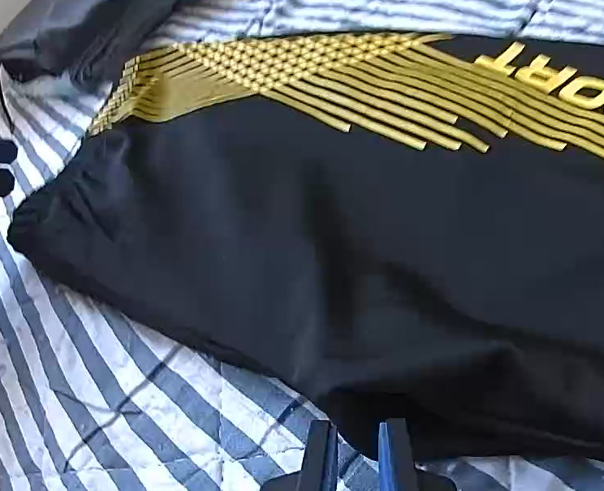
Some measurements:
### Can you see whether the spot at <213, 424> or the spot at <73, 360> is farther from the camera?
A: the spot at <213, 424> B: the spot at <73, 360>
B: the spot at <73, 360>

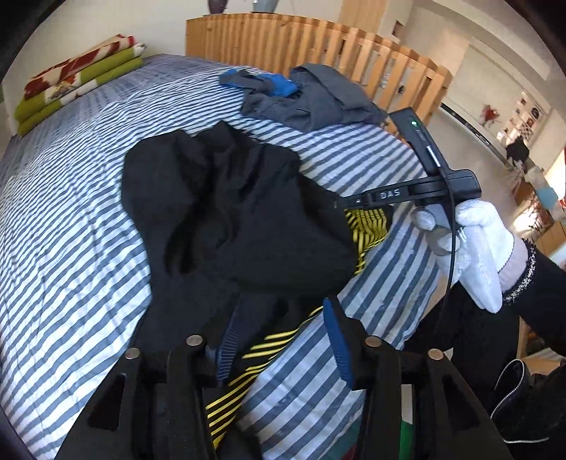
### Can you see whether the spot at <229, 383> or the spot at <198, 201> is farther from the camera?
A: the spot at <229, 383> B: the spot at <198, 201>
B: the spot at <198, 201>

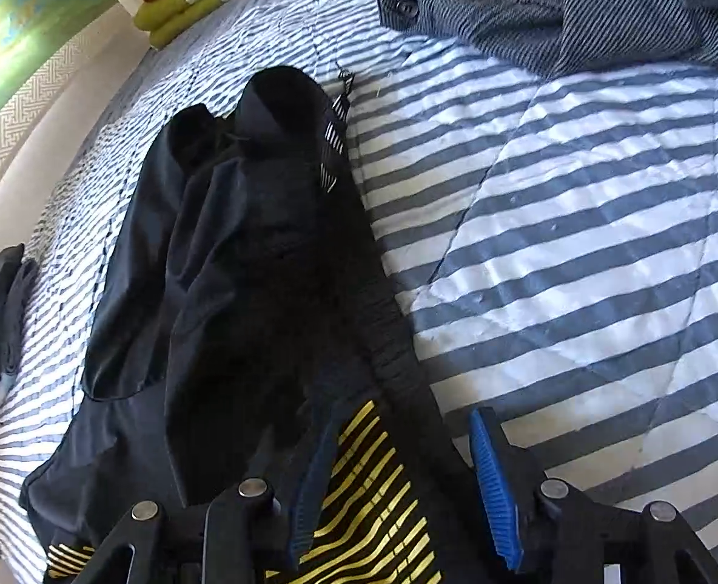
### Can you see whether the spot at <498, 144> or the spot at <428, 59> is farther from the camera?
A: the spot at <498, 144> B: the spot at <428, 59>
B: the spot at <428, 59>

